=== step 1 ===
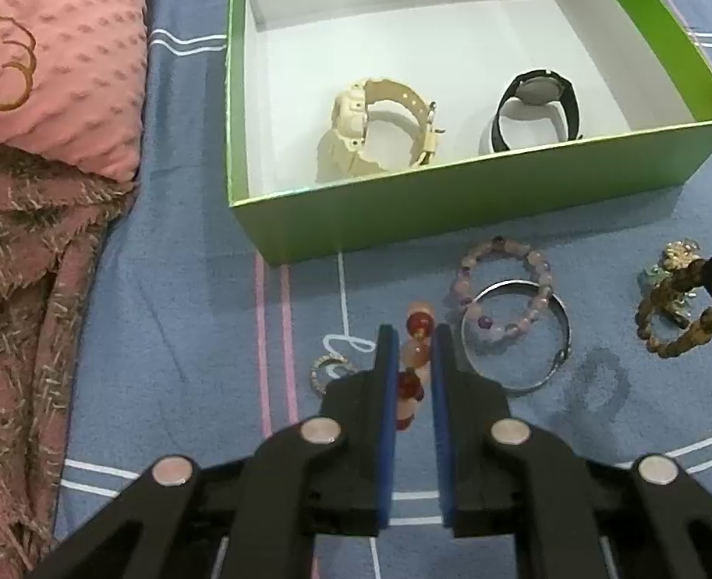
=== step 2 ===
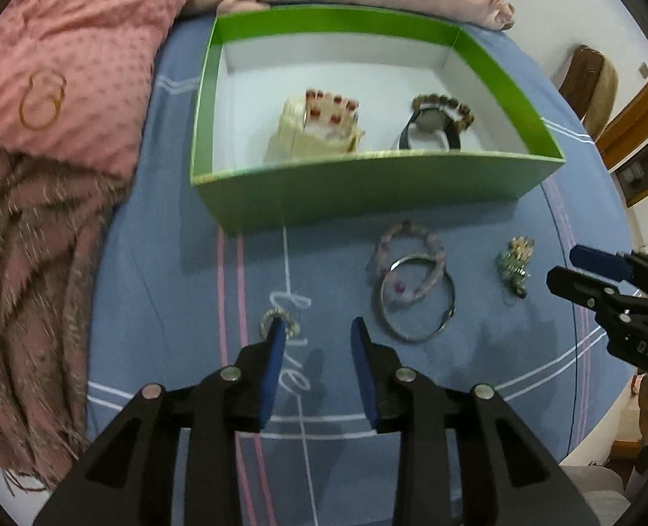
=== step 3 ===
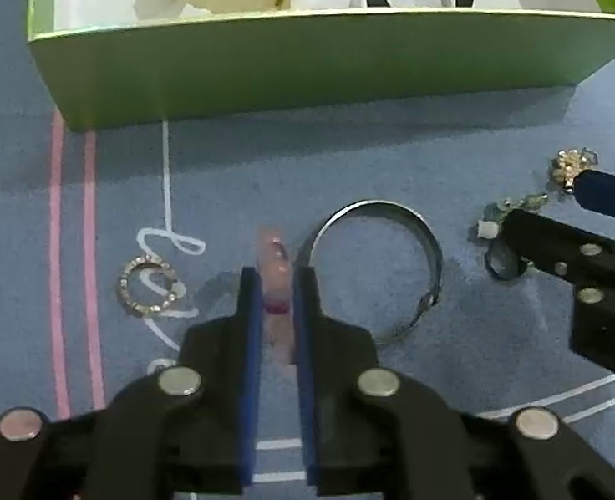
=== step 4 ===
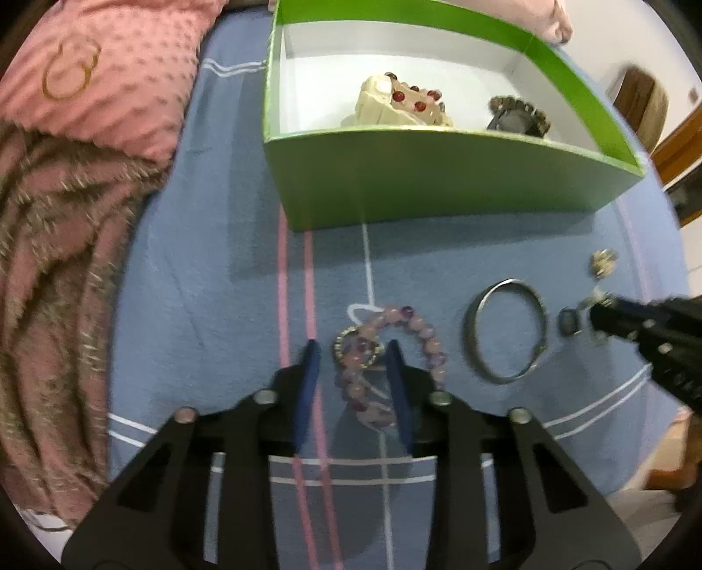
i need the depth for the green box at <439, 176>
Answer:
109 mm
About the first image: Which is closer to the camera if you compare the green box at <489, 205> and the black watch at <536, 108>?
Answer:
The green box
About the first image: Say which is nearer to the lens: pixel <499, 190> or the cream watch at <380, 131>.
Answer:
Pixel <499, 190>
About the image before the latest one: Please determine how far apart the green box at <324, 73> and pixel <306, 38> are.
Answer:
31 mm
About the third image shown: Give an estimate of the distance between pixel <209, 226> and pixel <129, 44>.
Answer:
81 mm
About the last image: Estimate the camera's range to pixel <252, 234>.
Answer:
141 mm
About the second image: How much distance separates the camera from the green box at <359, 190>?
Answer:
147 mm
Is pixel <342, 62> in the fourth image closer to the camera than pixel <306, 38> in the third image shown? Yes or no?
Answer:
No
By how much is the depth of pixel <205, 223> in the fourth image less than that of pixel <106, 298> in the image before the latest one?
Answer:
42 mm
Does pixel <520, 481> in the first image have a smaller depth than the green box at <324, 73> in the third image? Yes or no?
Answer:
Yes
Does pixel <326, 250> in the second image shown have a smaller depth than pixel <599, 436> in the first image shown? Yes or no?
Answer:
Yes
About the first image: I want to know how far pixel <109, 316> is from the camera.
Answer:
259 mm
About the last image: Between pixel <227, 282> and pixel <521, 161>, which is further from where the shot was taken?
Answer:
Pixel <227, 282>
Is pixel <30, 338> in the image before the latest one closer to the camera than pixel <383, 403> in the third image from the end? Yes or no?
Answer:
No
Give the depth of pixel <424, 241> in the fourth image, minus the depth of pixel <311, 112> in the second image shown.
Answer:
-26 mm
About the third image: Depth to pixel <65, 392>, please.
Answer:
173 mm
